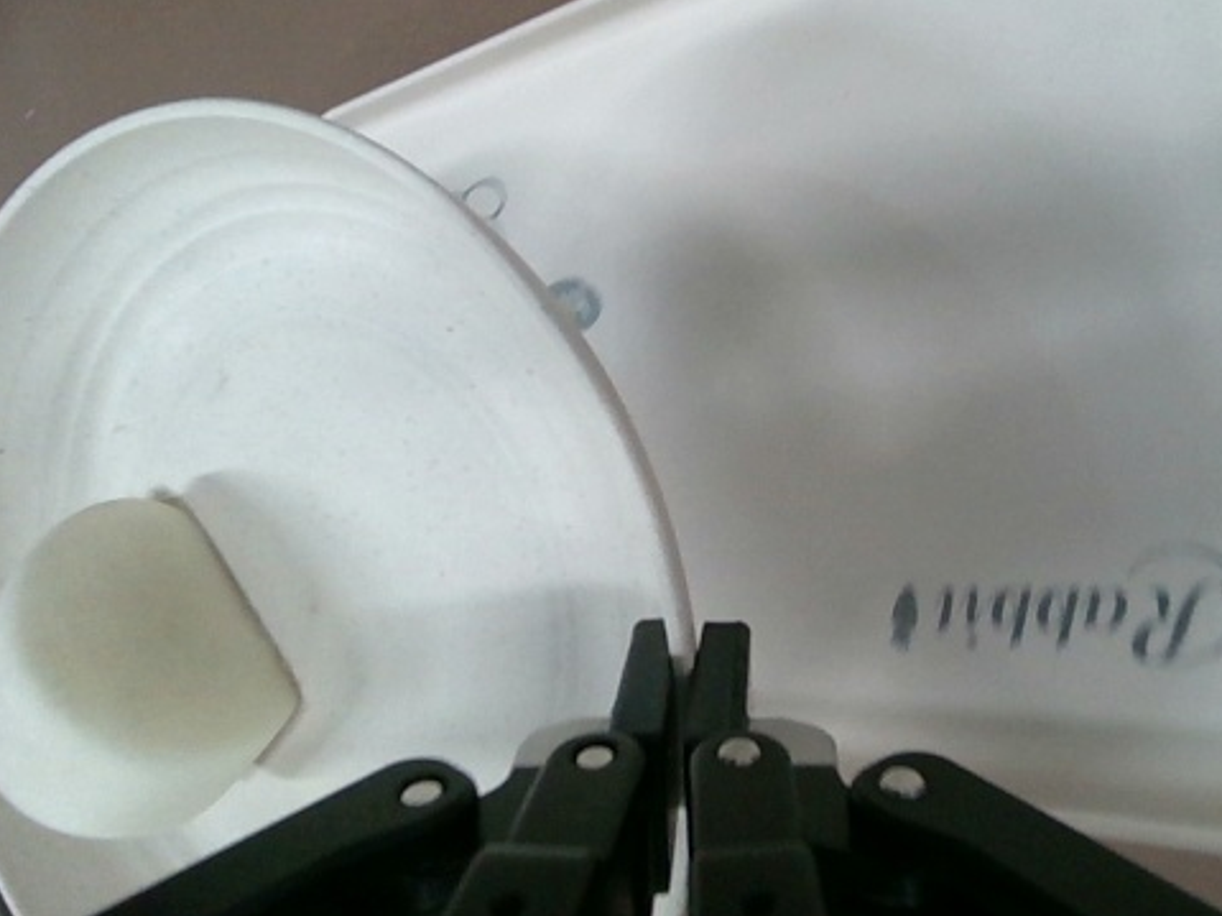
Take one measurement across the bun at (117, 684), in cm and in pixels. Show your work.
True size: about 6.1 cm
Endpoints: (30, 553), (201, 809)
Size in pixels = sqrt((201 - 30)^2 + (809 - 553)^2) = 308 px
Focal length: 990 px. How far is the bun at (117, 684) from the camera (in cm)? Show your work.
Distance = focal length * true size / size in pixels = 990 * 6.1 / 308 = 19.6 cm
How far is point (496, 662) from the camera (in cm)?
19.7
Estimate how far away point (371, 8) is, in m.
0.319
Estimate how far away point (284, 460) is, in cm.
21.3
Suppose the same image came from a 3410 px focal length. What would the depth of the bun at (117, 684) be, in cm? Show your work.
Distance = focal length * true size / size in pixels = 3410 * 6.1 / 308 = 67.5 cm
